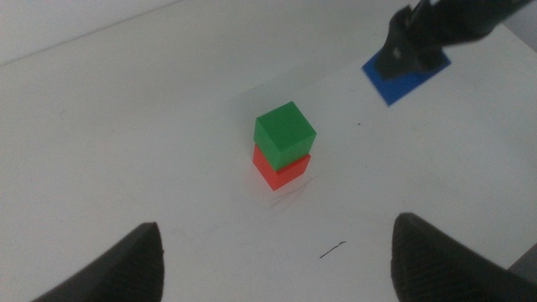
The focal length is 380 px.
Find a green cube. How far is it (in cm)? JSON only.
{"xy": [284, 132], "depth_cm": 41.1}
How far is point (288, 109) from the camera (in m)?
0.42
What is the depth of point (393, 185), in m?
0.51
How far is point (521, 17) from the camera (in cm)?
71.4
